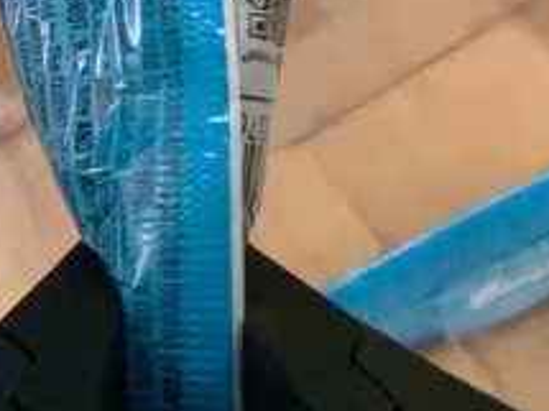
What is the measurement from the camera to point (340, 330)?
0.079m

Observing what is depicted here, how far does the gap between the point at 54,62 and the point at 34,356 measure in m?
0.034

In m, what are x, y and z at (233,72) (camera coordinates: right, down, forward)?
(-0.004, -0.014, 0.085)

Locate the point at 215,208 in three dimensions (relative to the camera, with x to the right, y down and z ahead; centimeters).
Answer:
(-0.6, 0.0, 8.3)

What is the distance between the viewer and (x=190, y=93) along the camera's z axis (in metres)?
0.084

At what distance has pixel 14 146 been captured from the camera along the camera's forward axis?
1.199ft

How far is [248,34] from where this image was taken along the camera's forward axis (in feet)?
0.285

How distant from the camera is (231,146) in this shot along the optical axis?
3.32 inches

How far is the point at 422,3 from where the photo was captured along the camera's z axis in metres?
0.355

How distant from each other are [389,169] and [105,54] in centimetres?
24.2

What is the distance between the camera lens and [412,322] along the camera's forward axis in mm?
274

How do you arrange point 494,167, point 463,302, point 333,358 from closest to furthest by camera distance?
point 333,358, point 463,302, point 494,167

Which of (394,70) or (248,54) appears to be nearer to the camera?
(248,54)

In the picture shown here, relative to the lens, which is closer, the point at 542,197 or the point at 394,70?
the point at 542,197

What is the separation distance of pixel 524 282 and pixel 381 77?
102 millimetres

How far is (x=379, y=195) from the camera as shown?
0.315 metres

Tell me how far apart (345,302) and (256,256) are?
186 millimetres

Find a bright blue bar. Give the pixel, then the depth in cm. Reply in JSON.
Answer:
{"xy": [134, 14], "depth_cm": 8.5}
